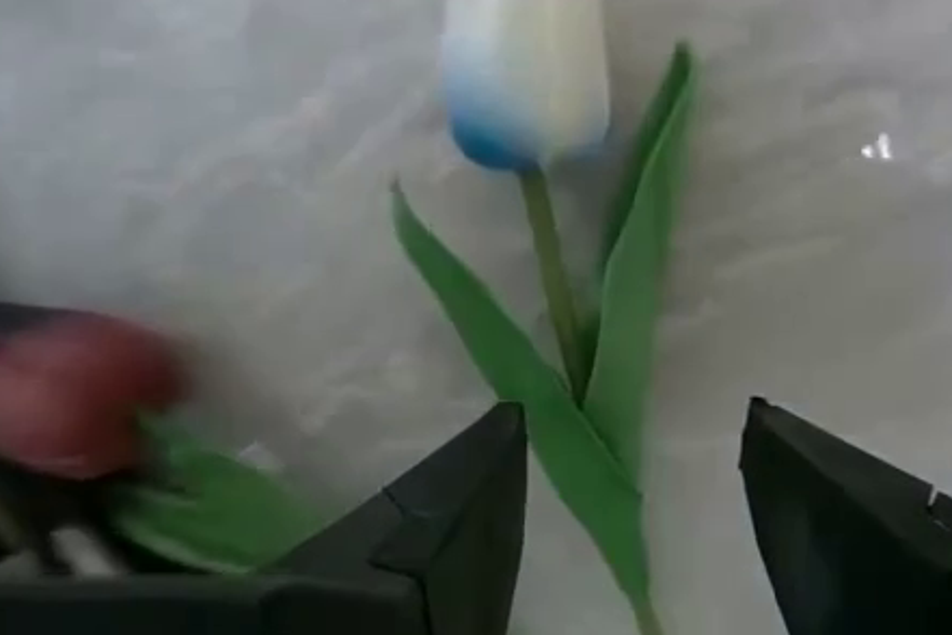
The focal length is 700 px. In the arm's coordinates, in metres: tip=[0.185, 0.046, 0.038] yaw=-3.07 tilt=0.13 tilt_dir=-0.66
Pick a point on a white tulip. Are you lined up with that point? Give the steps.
White tulip: pixel (521, 35)
Going straight down, the gripper lands at: (642, 344)
Error right in the picture ~ -0.020 m
Error up in the picture ~ 0.061 m
Picture right, in the arm's axes = (cos(yaw), sin(yaw)) = (cos(-3.07), sin(-3.07)) = (-0.997, -0.072)
Picture up, in the arm's axes = (-sin(yaw), cos(yaw)) = (0.072, -0.997)
Move = error right * picture right + error up * picture up = -0.020 * (-0.997, -0.072) + 0.061 * (0.072, -0.997) = (0.024, -0.059) m
New position = tip + move = (0.185, 0.046) + (0.024, -0.059) = (0.209, -0.013) m
Distance to move = sqrt(0.024**2 + (-0.059)**2) = 0.064 m
Lined up (within 0.02 m)? 0.064 >= 0.02, so no
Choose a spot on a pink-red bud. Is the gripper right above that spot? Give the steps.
Pink-red bud: pixel (44, 385)
Going straight down, the gripper lands at: (642, 344)
Error right in the picture ~ -0.122 m
Error up in the picture ~ -0.004 m
Picture right, in the arm's axes = (cos(yaw), sin(yaw)) = (cos(-3.07), sin(-3.07)) = (-0.997, -0.072)
Picture up, in the arm's axes = (-sin(yaw), cos(yaw)) = (0.072, -0.997)
Move = error right * picture right + error up * picture up = -0.122 * (-0.997, -0.072) + (-0.004) * (0.072, -0.997) = (0.121, 0.013) m
New position = tip + move = (0.185, 0.046) + (0.121, 0.013) = (0.306, 0.059) m
Distance to move = sqrt(0.121**2 + 0.013**2) = 0.122 m
Lined up (within 0.02 m)? 0.122 >= 0.02, so no
